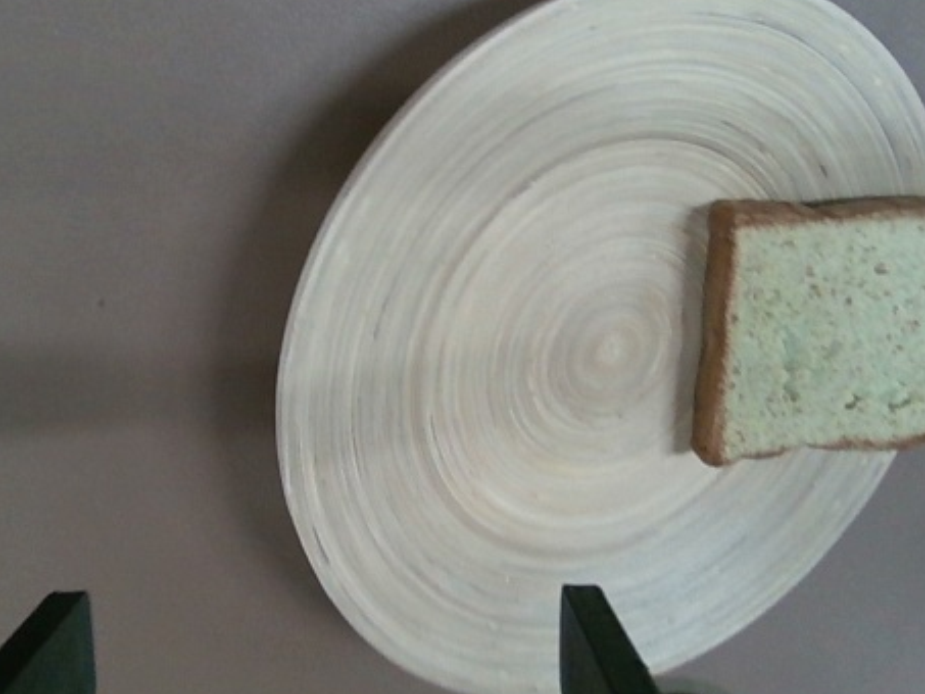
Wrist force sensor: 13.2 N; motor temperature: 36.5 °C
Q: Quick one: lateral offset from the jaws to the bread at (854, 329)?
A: Right 20.6 centimeters
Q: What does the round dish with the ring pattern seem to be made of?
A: Wood or bamboo
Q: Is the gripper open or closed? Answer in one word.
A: Open
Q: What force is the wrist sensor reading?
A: The wrist force sensor reads 13.2 N.
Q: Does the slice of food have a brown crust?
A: Yes, it has a brown crust around its edges.
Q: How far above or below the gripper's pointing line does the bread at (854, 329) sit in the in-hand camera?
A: Up 3.8 centimeters
